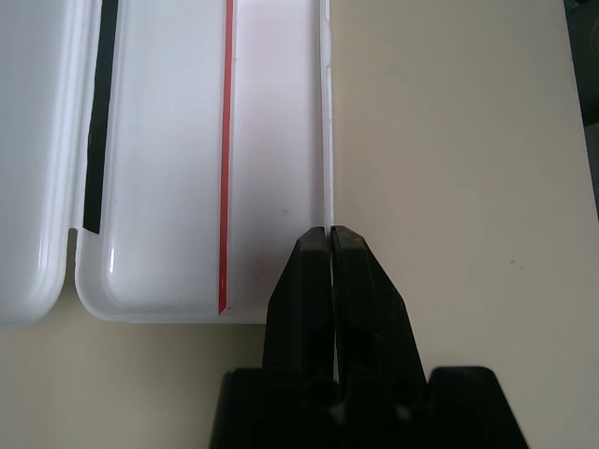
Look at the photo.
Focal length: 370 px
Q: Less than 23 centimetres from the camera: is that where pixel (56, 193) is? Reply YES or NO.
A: YES
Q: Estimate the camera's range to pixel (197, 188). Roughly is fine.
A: 14 centimetres
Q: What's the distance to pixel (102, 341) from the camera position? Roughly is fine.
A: 13 centimetres
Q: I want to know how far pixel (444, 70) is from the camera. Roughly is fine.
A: 14 centimetres
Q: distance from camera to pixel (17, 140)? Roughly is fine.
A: 12 centimetres
